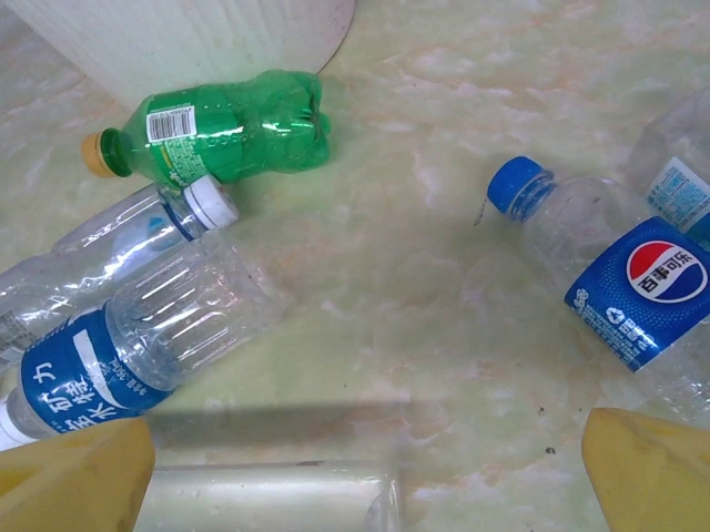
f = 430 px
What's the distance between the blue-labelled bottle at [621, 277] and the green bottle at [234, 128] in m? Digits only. 0.210
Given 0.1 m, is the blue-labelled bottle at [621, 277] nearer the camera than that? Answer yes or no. No.
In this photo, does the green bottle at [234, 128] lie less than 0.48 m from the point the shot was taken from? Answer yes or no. Yes.
